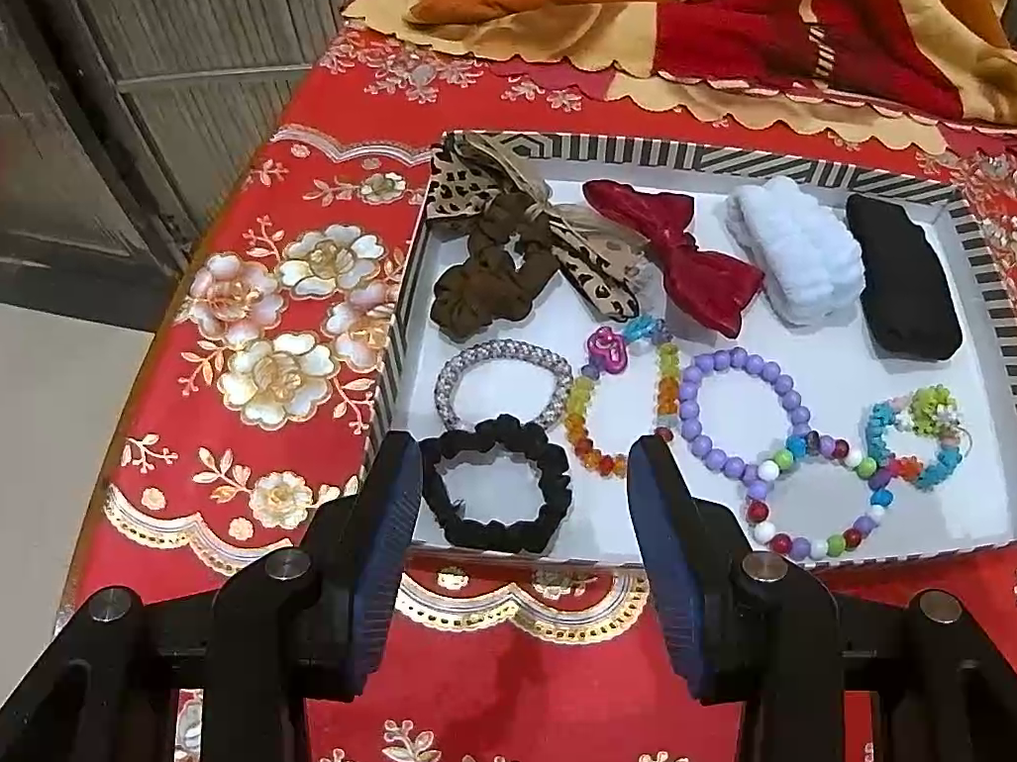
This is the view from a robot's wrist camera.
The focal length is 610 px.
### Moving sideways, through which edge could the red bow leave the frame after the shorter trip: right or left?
Right.

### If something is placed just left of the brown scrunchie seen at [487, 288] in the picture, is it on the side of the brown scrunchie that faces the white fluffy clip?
No.

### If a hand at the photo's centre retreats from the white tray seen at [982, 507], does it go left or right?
Left.

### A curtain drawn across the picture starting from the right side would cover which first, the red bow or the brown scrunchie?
The red bow.

